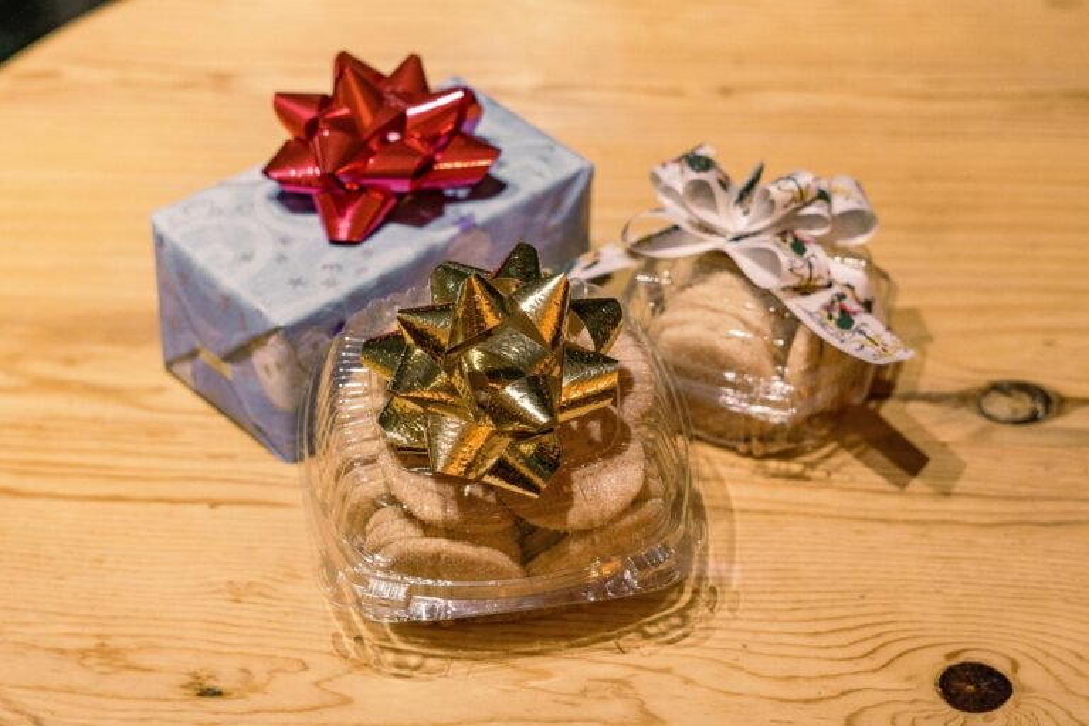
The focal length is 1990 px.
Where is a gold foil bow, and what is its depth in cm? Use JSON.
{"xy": [494, 372], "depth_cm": 65.2}
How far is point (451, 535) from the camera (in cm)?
66.4
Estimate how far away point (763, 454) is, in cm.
75.0
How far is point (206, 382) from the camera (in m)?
0.77
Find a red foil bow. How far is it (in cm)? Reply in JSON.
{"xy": [376, 143], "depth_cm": 77.3}
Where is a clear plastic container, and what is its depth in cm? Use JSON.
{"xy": [484, 522], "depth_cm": 66.4}
